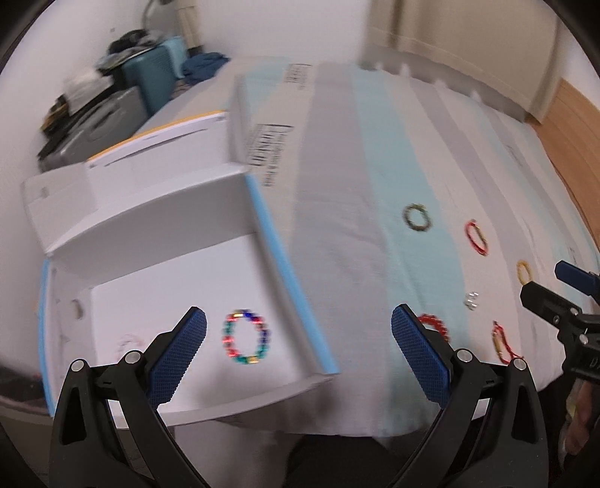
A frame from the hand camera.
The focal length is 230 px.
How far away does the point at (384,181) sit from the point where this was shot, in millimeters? Around 435 millimeters.
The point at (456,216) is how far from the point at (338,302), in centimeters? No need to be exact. Approximately 31 centimeters.
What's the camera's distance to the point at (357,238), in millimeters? I'd say 354 millimeters.
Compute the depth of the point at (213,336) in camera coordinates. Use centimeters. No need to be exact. It's roughly 27 centimeters from the lens.
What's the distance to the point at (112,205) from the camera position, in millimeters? Depth: 373 millimeters.
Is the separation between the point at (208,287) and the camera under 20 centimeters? no
